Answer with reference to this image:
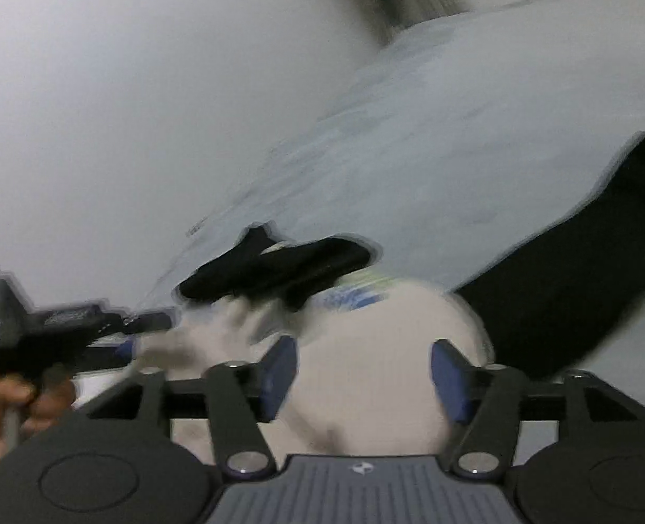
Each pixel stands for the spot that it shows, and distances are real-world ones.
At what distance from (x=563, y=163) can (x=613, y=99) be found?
0.529 ft

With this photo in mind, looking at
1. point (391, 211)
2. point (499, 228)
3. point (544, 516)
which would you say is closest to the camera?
point (544, 516)

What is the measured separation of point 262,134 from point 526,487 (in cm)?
170.6

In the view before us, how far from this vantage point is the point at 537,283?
0.784 ft

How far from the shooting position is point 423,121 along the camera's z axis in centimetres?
61.6

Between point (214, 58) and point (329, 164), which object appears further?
point (214, 58)

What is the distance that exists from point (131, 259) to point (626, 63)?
139.7 cm

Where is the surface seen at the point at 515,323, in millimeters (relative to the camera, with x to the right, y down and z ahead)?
(125, 41, 230)

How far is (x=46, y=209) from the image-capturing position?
98.9 centimetres

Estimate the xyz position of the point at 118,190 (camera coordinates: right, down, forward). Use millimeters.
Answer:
(-692, -233, 1177)

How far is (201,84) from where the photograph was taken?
1.404 m

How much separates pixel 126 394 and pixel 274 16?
6.684 feet

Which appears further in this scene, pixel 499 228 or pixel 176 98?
pixel 176 98

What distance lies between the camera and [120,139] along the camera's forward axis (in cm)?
117.4

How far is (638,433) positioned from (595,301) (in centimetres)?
18.9

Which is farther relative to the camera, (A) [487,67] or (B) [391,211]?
(A) [487,67]

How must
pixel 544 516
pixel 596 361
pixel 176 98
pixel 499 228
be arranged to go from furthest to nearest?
pixel 176 98
pixel 499 228
pixel 596 361
pixel 544 516

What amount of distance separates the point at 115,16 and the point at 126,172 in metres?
0.628

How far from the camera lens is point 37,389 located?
249mm

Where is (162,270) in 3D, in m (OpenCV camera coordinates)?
(-0.561, 0.030, 1.292)

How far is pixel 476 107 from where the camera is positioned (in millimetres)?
547

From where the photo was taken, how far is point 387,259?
0.381 metres

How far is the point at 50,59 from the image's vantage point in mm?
948
